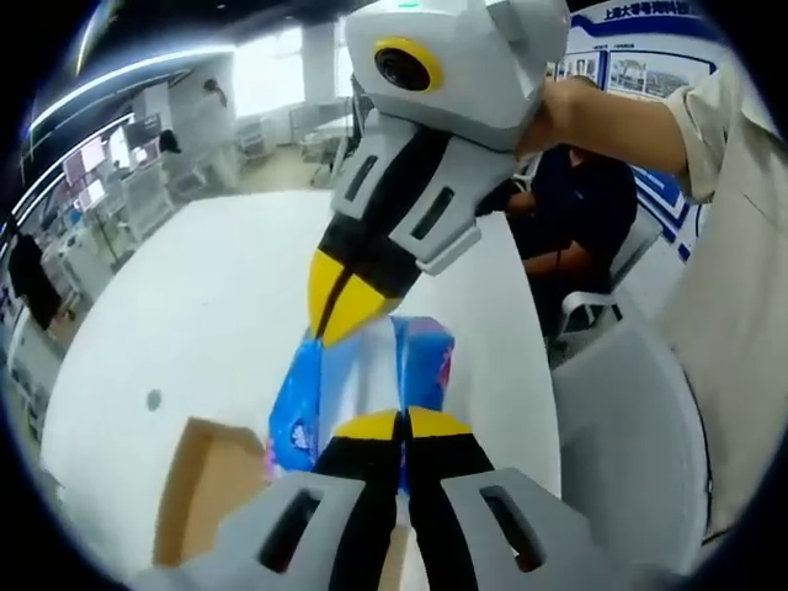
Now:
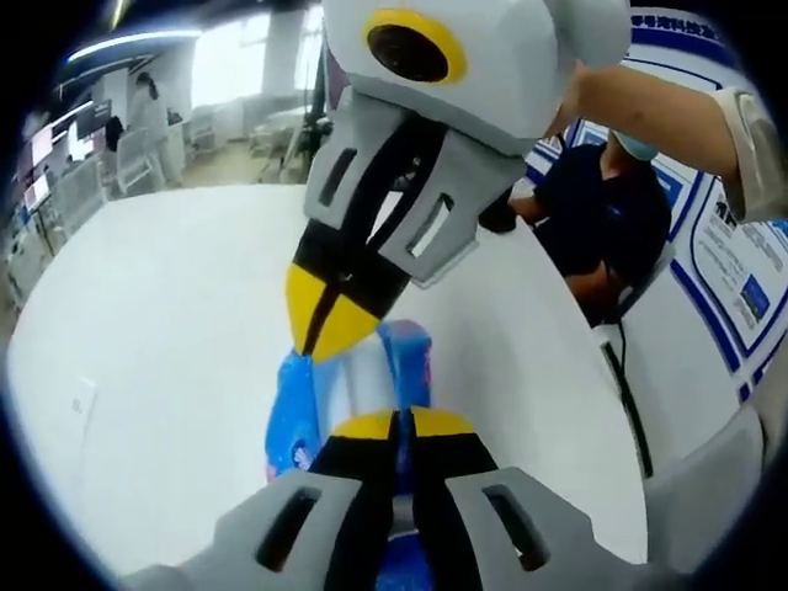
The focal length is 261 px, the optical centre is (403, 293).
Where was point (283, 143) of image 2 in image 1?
[331, 150]
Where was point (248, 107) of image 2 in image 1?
[293, 115]
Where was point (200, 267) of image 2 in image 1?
[292, 237]
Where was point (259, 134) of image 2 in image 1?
[309, 142]
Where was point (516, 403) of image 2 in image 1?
[447, 294]
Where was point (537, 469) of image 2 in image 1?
[451, 324]
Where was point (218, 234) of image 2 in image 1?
[300, 220]
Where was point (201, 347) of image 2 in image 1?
[297, 268]
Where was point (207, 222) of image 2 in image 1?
[291, 214]
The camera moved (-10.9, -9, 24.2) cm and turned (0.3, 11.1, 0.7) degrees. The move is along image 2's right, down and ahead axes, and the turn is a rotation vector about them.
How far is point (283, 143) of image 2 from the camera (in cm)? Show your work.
In image 1: (331, 150)
Lens distortion: too large to triangulate
Depth by eye ≈ 167.3 cm
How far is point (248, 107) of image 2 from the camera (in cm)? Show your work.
In image 1: (293, 115)
Lens distortion: too large to triangulate
Depth by eye ≈ 285.0 cm
